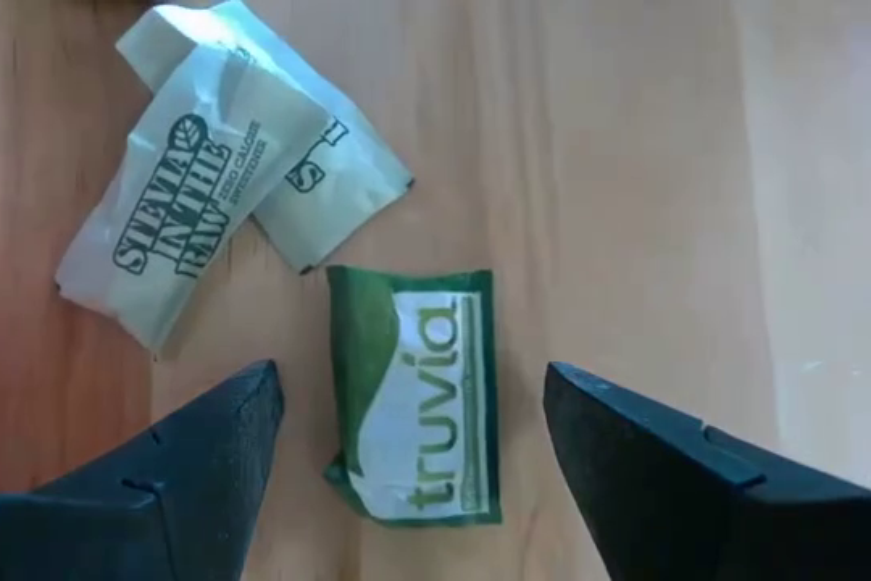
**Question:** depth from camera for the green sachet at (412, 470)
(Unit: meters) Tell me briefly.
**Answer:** About 0.106 m from the camera.

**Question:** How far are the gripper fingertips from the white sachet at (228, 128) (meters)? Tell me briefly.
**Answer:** 0.065 m, roughly.

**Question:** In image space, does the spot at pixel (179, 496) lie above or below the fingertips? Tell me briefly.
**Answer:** The spot at pixel (179, 496) appears below the fingertips in the camera image.

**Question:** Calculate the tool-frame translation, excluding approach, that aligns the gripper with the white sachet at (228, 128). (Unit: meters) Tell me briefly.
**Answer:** You'd move 0.039 m left and 0.049 m up.

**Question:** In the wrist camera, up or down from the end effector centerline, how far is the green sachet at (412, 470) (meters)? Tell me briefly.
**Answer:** Offset is 0.015 m down.

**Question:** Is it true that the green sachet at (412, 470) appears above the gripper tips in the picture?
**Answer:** No.

